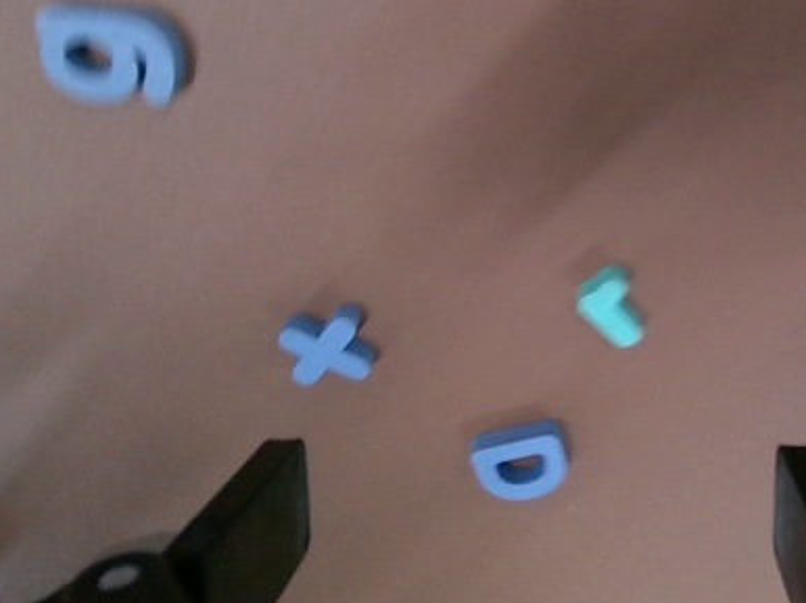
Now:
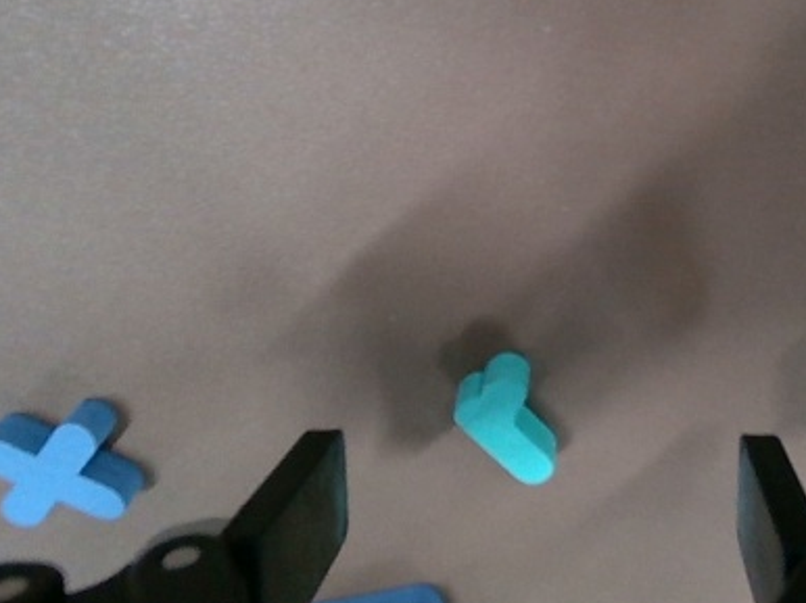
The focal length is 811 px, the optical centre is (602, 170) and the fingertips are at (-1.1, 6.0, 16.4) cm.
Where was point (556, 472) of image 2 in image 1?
[644, 337]
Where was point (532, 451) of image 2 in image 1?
[626, 325]
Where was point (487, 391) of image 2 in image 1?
[598, 290]
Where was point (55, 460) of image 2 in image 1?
[329, 341]
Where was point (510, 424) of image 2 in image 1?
[611, 309]
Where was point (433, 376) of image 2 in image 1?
[562, 282]
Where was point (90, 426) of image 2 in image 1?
[351, 319]
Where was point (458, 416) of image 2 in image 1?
[578, 306]
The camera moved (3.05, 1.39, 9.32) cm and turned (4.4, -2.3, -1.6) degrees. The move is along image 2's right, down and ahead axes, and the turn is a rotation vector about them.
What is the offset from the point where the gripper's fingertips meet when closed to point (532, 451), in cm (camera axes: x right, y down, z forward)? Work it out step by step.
Same point in image 1: (626, 325)
Lens distortion: small
Without the rotation = (626, 325) rotated by (-4.4, 2.3, 1.6) degrees = (654, 392)
Parallax in x = 654 - 532 = 122 px
Pixels from centre = 654 - 602 = 52 px
Depth = (focal length * move right - pixels from centre * move ahead) / parallax = (811 * 3.05 - 52 * 9.32) / 122 = (2473.55 - 484.64) / 122 = 1988.91 / 122 = 16.3 cm
Right of the camera = (x - centre x) * depth / focal length = (532 - 602) * 16.3 / 811 = -1.4 cm
Down from the camera = (y - centre y) * depth / focal length = (451 - 170) * 16.3 / 811 = 5.6 cm
From the fingertips = (right, down, depth) - fingertips = (-1.4, 5.6, 16.3) - (-1.1, 6.0, 16.4) = (-0.3, -0.4, -0.1) cm
Between the fingers? yes
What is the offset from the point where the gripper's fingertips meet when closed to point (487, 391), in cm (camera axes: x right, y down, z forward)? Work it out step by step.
Same point in image 1: (598, 290)
Lens distortion: small
Without the rotation = (598, 290) rotated by (-4.4, 2.3, 1.6) degrees = (626, 355)
Parallax in x = 626 - 487 = 139 px
Pixels from centre = 626 - 602 = 24 px
Depth = (focal length * move right - pixels from centre * move ahead) / parallax = (811 * 3.05 - 24 * 9.32) / 139 = (2473.55 - 223.68) / 139 = 2249.87 / 139 = 16.2 cm
Right of the camera = (x - centre x) * depth / focal length = (487 - 602) * 16.2 / 811 = -2.3 cm
Down from the camera = (y - centre y) * depth / focal length = (391 - 170) * 16.2 / 811 = 4.4 cm
From the fingertips = (right, down, depth) - fingertips = (-2.3, 4.4, 16.2) - (-1.1, 6.0, 16.4) = (-1.2, -1.6, -0.2) cm
Between the fingers? maybe
